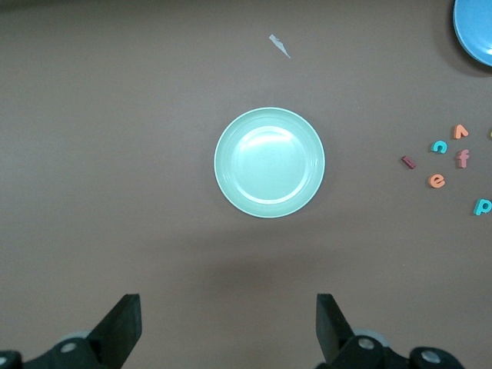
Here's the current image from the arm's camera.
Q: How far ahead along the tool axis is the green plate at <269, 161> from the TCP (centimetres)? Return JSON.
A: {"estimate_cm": 39.3}
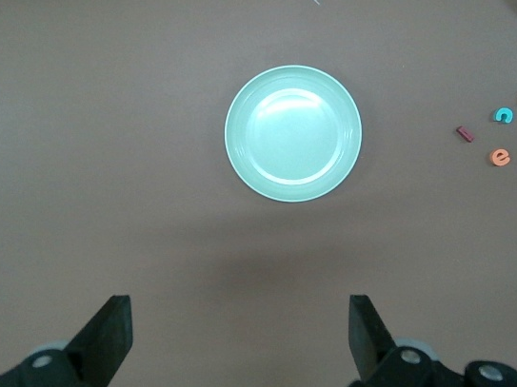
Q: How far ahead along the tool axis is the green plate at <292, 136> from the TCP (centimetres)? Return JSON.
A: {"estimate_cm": 39.4}
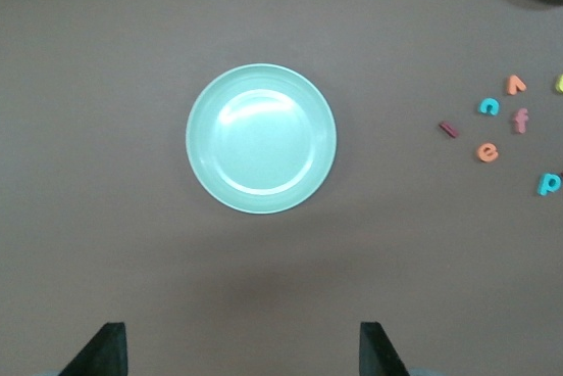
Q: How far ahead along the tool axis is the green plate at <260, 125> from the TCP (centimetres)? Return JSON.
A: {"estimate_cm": 38.5}
